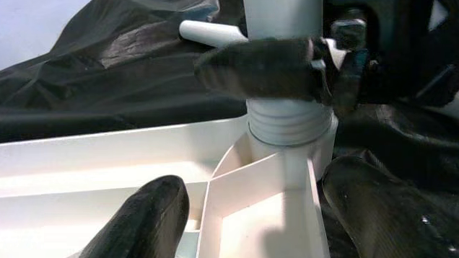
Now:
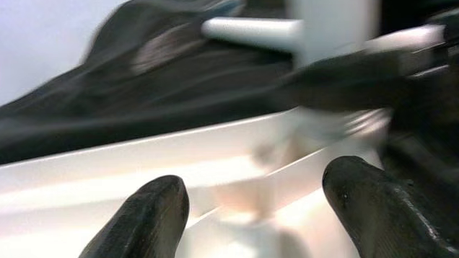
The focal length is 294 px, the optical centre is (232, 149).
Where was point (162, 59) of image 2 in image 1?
[131, 55]
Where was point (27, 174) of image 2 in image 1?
out of view
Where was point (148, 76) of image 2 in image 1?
[114, 71]
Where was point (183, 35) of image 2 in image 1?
[156, 34]
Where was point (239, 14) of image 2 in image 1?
[213, 19]
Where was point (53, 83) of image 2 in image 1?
[11, 70]
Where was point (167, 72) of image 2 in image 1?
[135, 69]
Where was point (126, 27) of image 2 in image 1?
[98, 20]
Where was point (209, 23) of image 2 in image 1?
[183, 24]
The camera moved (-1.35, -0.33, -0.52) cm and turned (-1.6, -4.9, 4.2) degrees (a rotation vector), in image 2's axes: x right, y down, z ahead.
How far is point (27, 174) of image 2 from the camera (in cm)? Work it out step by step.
Same point in image 1: out of view, so can't triangulate
Depth by eye ≈ 23.3 cm
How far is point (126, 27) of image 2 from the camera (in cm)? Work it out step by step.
Same point in image 1: (98, 20)
Lens distortion: small
With the camera's turn undone = (98, 20) rotated by (1.6, 4.9, -4.2) degrees = (117, 24)
Disparity in x = 117 − 126 = -9 px, too small to triangulate
Depth by eye ≈ 45.5 cm
